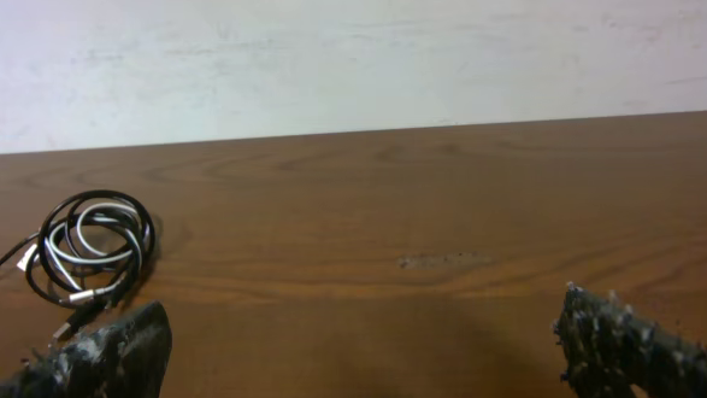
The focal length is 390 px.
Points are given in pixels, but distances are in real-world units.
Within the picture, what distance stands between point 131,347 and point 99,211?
37.3 cm

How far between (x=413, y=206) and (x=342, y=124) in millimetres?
230

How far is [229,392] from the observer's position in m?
0.260

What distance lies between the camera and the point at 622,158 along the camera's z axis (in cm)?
46.8

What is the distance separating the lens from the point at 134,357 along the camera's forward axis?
0.082 metres

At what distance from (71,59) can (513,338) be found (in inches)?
26.49

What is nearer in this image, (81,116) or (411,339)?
(411,339)

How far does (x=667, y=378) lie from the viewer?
63mm

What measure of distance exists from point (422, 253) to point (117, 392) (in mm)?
299

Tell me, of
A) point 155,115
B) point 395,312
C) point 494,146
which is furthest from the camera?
point 155,115

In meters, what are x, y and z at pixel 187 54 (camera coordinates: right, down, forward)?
(-0.237, -0.206, 0.553)

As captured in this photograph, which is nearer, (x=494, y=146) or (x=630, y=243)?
(x=630, y=243)

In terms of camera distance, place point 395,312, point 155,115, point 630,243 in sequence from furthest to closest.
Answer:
1. point 155,115
2. point 630,243
3. point 395,312

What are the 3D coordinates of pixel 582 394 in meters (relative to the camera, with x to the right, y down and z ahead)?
(0.051, 0.044, 0.087)

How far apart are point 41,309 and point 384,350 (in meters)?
0.302

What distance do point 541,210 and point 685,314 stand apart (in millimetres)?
145

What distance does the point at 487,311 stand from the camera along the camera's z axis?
29.8cm

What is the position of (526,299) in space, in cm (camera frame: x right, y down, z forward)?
(13.5, 7.8, 30.3)

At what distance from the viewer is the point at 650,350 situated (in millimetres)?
66

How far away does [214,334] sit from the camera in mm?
301

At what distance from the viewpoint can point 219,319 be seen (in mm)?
313

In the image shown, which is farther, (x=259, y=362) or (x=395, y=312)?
(x=395, y=312)

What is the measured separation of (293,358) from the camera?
27.8 cm
